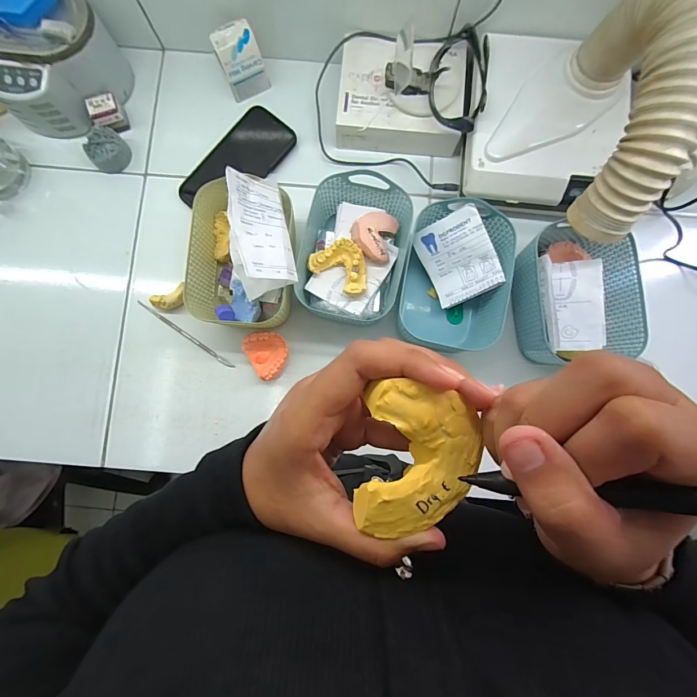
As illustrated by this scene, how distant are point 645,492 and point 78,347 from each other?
0.58m

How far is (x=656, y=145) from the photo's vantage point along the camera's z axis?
0.988ft

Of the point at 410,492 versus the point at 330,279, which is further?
the point at 330,279

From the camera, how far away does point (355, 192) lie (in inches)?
17.19

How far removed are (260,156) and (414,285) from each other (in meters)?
0.27

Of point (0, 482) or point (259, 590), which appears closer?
point (259, 590)

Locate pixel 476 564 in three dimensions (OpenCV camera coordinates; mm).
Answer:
(58, 98, 161)

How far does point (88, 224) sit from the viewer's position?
598 millimetres

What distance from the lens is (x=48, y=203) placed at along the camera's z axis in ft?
1.75

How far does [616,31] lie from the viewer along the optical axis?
0.36 meters

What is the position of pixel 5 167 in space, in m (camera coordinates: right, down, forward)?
(-0.441, -0.233, 0.457)

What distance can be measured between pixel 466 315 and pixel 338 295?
172 mm

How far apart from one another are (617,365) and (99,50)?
2.146 ft

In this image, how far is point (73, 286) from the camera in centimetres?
47.3

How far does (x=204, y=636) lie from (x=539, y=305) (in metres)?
0.41

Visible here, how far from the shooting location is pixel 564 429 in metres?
0.11

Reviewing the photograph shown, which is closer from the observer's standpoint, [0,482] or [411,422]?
[411,422]

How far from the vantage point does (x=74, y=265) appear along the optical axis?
23.61 inches

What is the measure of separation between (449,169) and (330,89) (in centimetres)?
20.0

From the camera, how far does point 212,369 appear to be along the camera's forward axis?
1.530ft

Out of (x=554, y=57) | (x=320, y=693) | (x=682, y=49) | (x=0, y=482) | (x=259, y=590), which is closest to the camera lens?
(x=320, y=693)

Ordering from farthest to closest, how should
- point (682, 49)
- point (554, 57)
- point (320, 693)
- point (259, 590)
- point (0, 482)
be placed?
1. point (0, 482)
2. point (554, 57)
3. point (682, 49)
4. point (259, 590)
5. point (320, 693)

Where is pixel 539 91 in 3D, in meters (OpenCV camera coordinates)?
(0.231, -0.312, 0.430)
